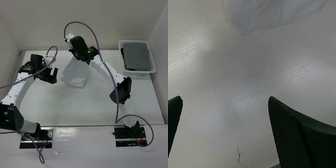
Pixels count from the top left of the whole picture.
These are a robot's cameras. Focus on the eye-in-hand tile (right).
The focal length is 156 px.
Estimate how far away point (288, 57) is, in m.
0.30
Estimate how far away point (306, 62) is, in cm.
31.0
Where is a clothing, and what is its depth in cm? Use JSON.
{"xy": [274, 5], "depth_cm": 27.9}
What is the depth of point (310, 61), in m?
0.31
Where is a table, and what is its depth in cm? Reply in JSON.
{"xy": [183, 44], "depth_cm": 28.3}
